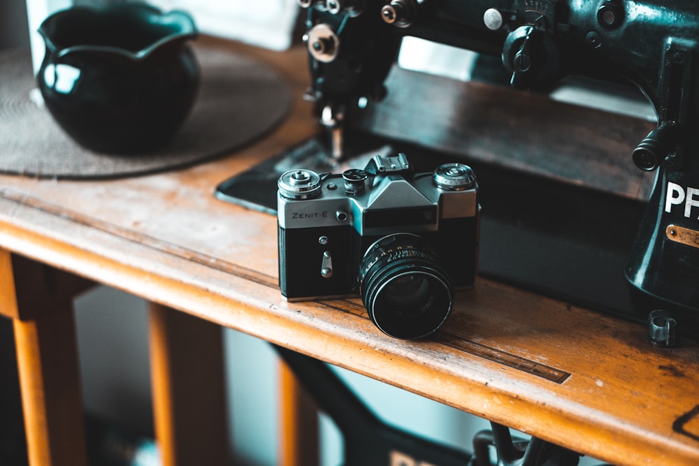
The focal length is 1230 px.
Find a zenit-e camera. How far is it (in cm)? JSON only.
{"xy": [381, 240], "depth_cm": 81.3}
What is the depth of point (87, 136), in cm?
101.8
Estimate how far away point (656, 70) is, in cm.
80.4
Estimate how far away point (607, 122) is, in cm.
97.5
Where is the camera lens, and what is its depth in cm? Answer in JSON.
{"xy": [404, 286], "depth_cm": 81.9}
